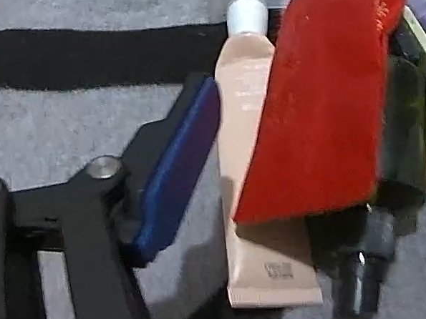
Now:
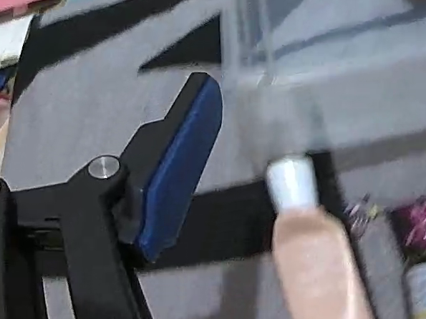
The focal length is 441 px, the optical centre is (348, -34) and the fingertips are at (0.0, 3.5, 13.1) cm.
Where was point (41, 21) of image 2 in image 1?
out of view
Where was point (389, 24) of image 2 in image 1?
out of view
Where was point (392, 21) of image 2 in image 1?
out of view
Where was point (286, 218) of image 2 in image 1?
[234, 41]
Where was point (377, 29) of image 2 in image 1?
out of view
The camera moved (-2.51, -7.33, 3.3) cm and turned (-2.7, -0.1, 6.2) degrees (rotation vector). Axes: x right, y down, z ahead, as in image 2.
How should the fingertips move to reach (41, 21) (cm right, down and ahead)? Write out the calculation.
In image 1: out of view, so can't triangulate
Depth ≈ 24.6 cm
Right of the camera ≈ -21.0 cm
Down from the camera ≈ 3.7 cm
Offset = (right, down, depth) - fingertips = (-21.0, 3.7, 24.6) - (0.0, 3.5, 13.1) = (-21.0, 0.2, 11.5) cm
Between the fingers? no
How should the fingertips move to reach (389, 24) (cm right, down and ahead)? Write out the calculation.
In image 1: out of view, so can't triangulate
Depth ≈ 26.8 cm
Right of the camera = (x - centre x) · depth / focal length = (389 - 348) · 26.8 / 441 = 2.5 cm
Down from the camera = (y - centre y) · depth / focal length = (24 - (-34)) · 26.8 / 441 = 3.5 cm
Offset = (right, down, depth) - fingertips = (2.5, 3.5, 26.8) - (0.0, 3.5, 13.1) = (2.5, 0.0, 13.7) cm
Between the fingers? no
